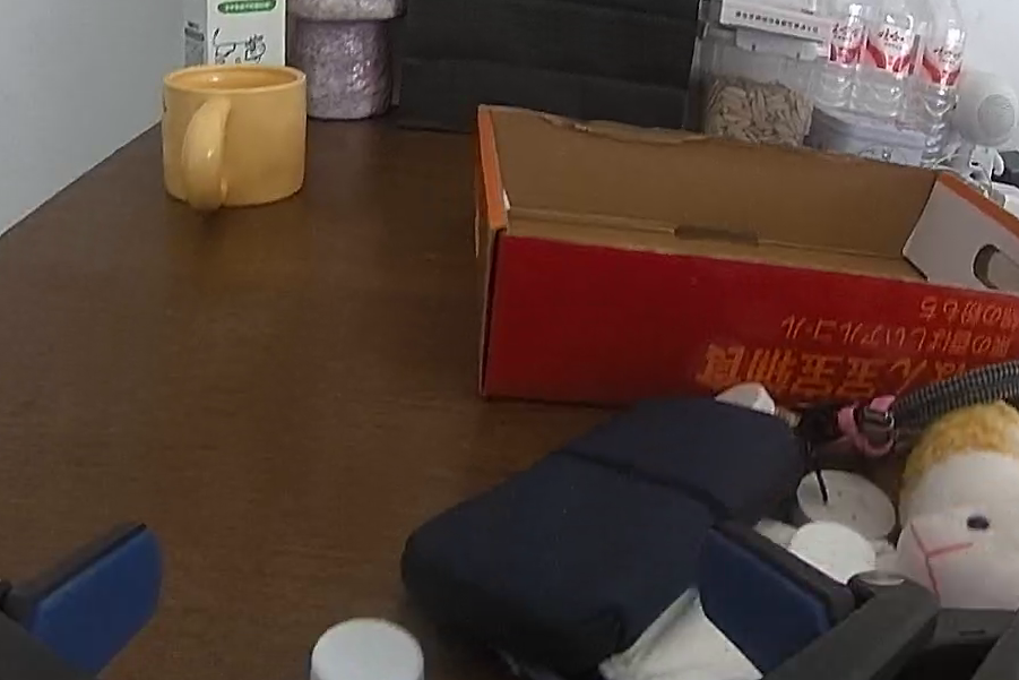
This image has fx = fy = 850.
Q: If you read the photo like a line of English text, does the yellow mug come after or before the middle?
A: before
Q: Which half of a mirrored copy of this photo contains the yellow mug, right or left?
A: right
